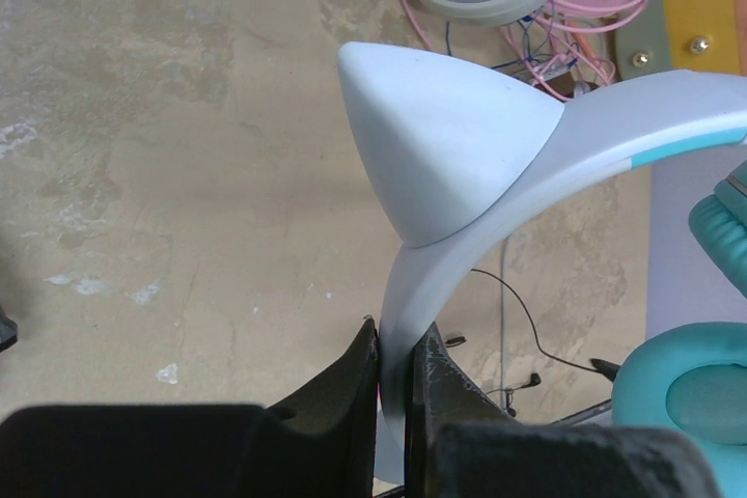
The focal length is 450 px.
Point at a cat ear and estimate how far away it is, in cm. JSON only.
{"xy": [441, 145], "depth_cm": 9.3}
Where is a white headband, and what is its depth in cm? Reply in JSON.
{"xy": [411, 312], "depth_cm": 10.8}
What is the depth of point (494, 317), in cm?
58.7
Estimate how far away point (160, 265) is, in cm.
35.7
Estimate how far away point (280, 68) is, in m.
0.403
